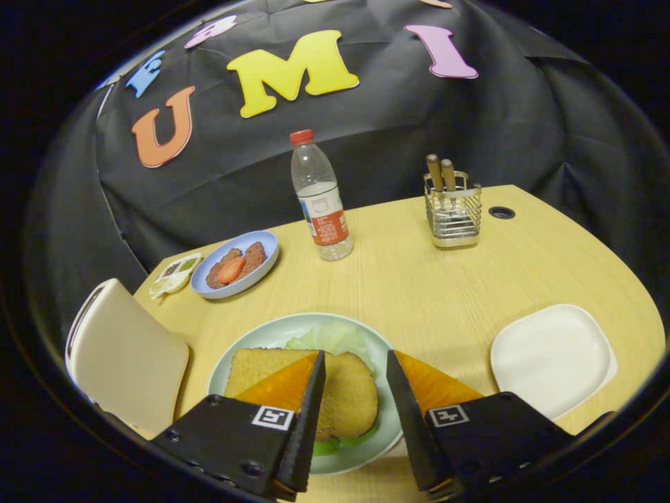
the small sauce dish at (176, 274) z distance from camera - 0.47 m
lens-to-spot at pixel (518, 275) distance - 0.23 m
the spot at pixel (228, 264) camera depth - 0.41 m
distance from camera to the pale green plate at (255, 334) - 0.24 m
the spot at pixel (326, 181) distance from viewpoint - 0.30 m
depth at the spot at pixel (344, 151) - 0.58 m
the spot at pixel (543, 265) z-depth - 0.22 m
